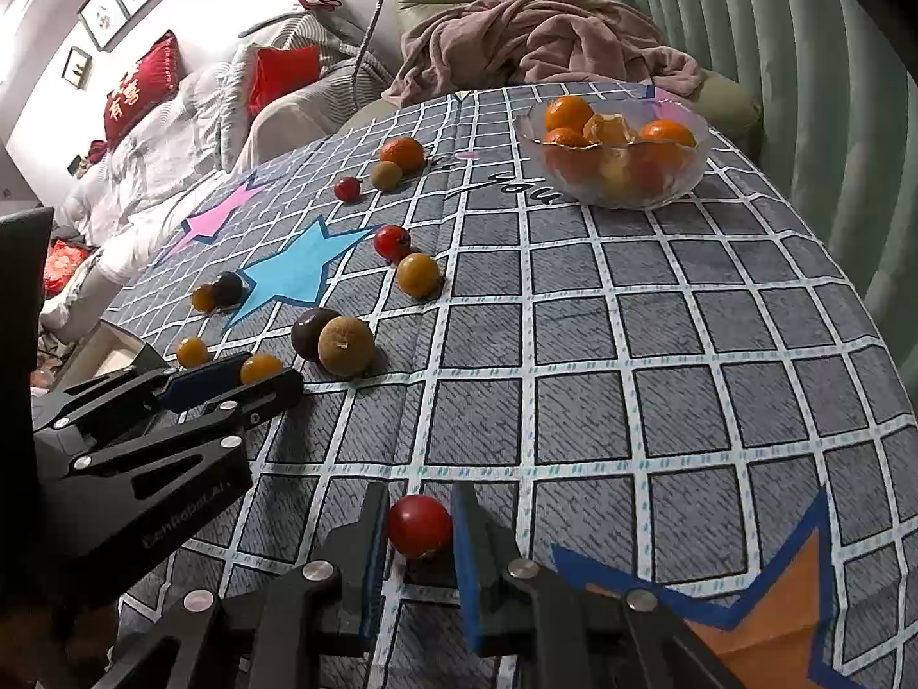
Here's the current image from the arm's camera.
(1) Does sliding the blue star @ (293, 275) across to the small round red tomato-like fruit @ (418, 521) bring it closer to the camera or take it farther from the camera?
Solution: closer
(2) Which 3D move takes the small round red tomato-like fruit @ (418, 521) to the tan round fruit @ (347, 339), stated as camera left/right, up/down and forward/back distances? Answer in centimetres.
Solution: left 3.0 cm / up 6.1 cm / forward 5.5 cm
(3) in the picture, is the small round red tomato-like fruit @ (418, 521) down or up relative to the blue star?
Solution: down
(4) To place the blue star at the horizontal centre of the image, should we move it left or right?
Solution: right
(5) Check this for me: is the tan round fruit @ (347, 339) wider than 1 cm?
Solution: yep
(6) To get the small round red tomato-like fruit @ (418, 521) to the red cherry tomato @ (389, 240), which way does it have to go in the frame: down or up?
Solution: up
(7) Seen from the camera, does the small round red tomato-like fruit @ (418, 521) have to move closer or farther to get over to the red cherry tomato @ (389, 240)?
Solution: farther
